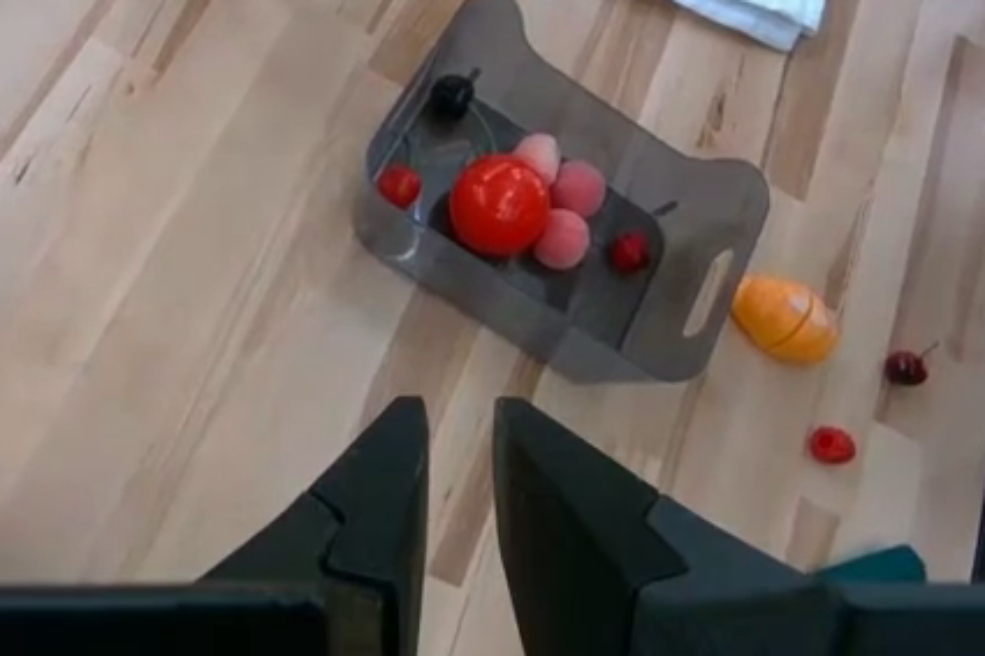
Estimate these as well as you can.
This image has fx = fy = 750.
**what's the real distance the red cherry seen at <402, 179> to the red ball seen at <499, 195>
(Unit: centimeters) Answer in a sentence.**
Between the red cherry seen at <402, 179> and the red ball seen at <499, 195>, the distance is 5.6 centimeters.

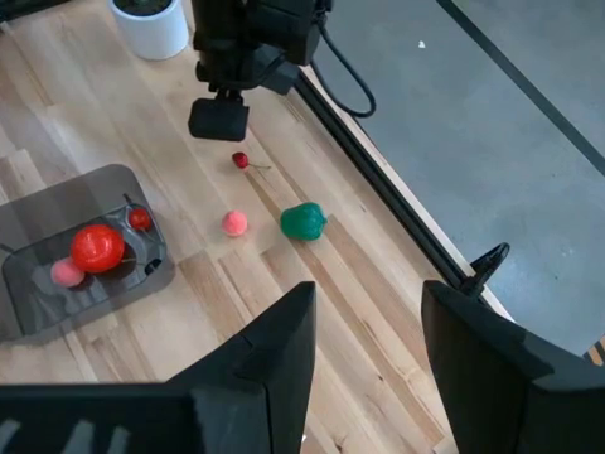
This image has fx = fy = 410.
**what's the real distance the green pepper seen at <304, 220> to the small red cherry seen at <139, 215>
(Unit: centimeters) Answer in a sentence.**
Between the green pepper seen at <304, 220> and the small red cherry seen at <139, 215>, the distance is 20.4 centimeters.

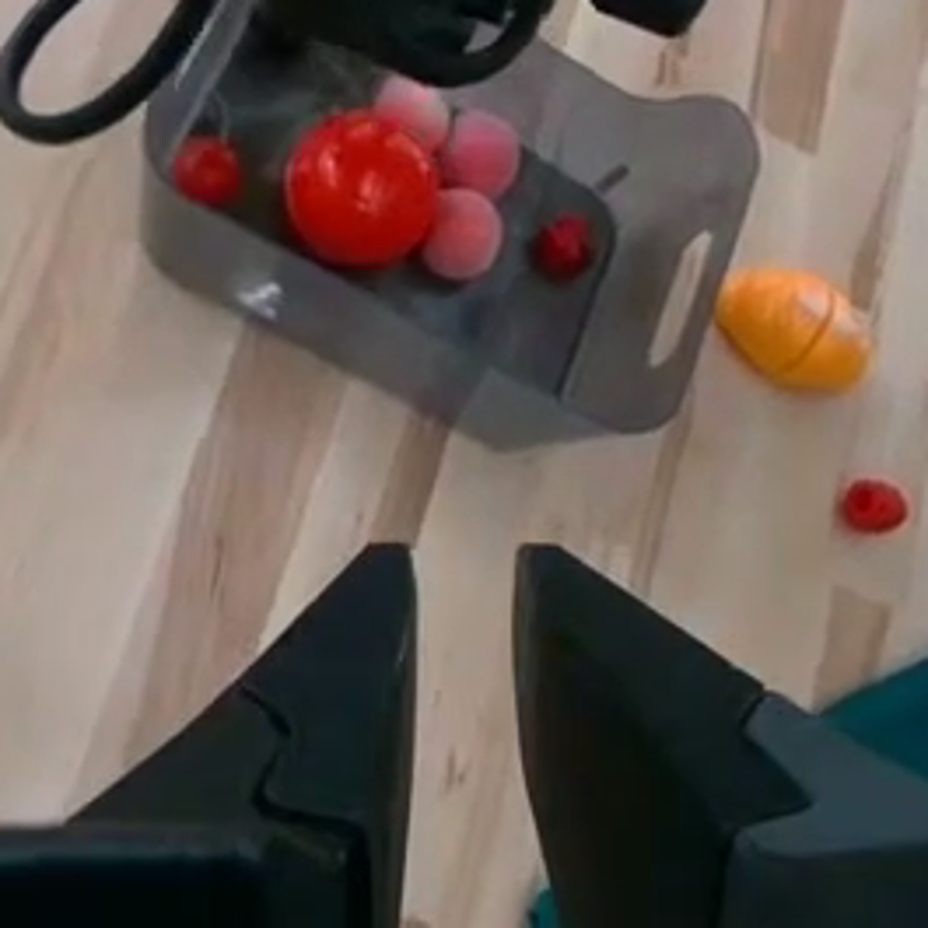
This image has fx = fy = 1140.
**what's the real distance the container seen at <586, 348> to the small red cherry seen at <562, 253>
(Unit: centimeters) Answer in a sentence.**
Between the container seen at <586, 348> and the small red cherry seen at <562, 253>, the distance is 3.9 centimeters.

